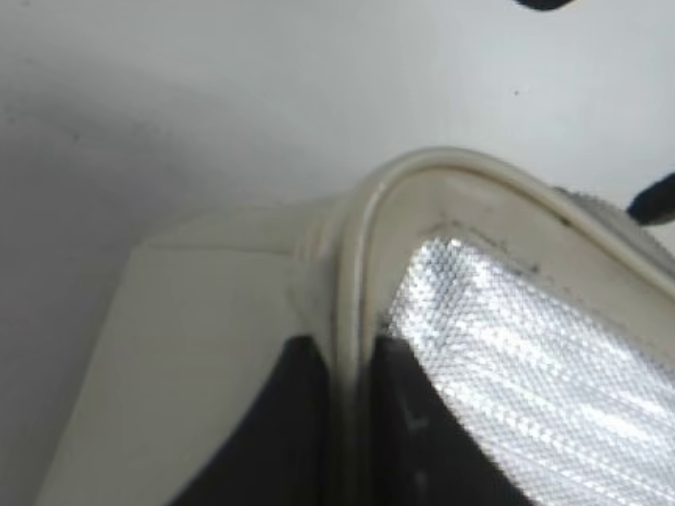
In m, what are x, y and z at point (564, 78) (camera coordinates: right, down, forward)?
(0.096, -0.073, 0.321)

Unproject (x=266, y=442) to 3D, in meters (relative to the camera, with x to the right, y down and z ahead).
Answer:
(-0.008, 0.021, 0.089)

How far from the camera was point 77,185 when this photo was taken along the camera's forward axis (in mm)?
253

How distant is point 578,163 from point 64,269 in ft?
0.673

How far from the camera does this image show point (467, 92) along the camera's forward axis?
30.5 cm

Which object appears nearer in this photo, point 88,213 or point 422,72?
point 88,213

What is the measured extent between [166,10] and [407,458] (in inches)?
8.76

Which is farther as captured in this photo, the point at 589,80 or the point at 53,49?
the point at 589,80

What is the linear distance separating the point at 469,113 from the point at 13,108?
0.168 metres

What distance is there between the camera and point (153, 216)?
0.260 metres

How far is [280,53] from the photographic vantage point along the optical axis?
28.0cm

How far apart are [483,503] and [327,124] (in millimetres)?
219

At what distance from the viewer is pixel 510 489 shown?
0.264ft

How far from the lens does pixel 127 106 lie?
26.0 cm

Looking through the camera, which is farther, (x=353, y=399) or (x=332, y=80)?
(x=332, y=80)

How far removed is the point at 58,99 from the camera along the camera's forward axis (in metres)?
0.253

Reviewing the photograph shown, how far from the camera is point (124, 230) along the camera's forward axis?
25.7 cm

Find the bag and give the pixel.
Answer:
(191, 352)
